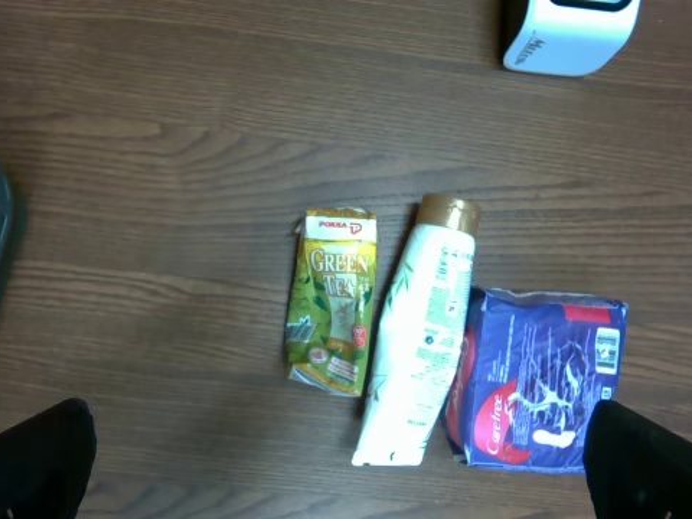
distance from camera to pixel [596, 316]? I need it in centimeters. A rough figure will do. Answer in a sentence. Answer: From where the picture was taken, pixel [596, 316] is about 35 cm away.
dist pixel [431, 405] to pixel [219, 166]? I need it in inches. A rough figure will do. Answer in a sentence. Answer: A straight line from pixel [431, 405] to pixel [219, 166] would be 10 in long.
